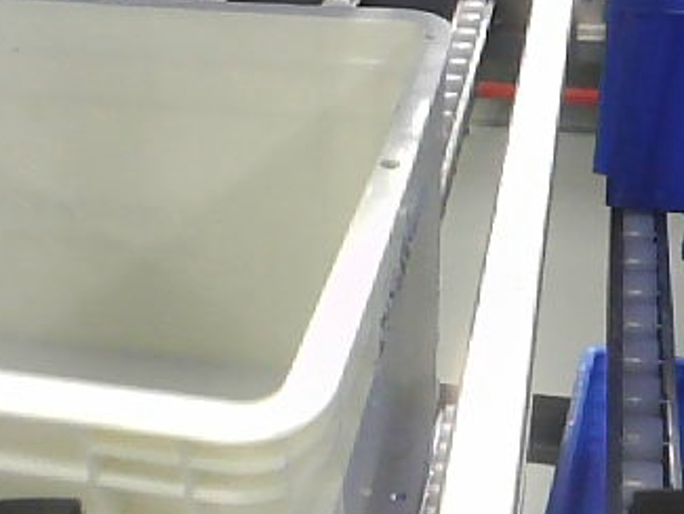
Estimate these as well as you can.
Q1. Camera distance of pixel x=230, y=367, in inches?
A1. I'd say 23.7 inches.

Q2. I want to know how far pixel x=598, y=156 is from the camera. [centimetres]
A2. I'd say 72.9 centimetres.

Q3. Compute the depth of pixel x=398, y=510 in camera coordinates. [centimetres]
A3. Approximately 47.0 centimetres.

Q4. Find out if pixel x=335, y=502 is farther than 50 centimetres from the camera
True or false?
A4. false

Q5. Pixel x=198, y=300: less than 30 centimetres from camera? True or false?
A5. false

